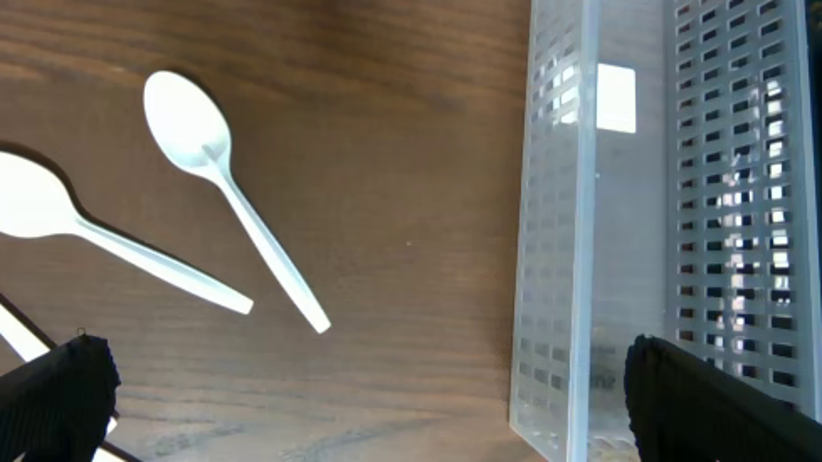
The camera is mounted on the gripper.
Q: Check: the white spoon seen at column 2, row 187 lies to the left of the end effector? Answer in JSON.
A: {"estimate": true}
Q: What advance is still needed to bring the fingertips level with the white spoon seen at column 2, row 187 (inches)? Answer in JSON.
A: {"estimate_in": 7.1}
